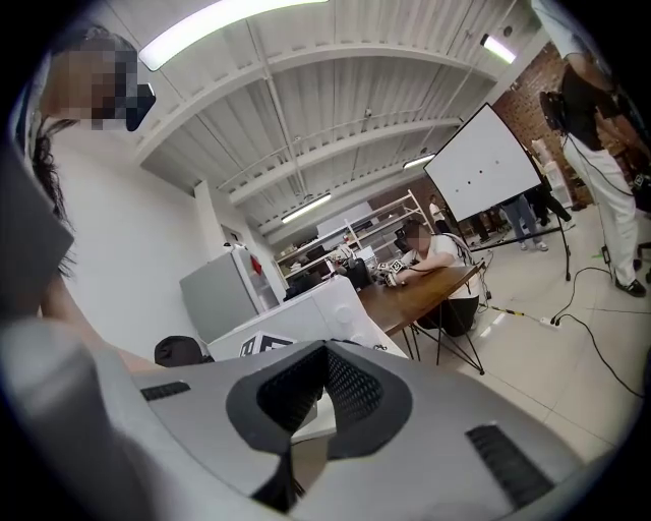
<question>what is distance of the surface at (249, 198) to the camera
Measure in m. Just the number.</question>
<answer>2.58</answer>
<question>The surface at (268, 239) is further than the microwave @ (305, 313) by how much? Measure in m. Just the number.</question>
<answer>3.62</answer>
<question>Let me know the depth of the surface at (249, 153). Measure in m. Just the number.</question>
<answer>1.69</answer>
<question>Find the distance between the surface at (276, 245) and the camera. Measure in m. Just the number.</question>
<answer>4.11</answer>
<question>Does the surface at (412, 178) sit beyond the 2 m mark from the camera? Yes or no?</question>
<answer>Yes</answer>
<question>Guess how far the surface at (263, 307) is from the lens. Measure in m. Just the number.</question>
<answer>0.96</answer>
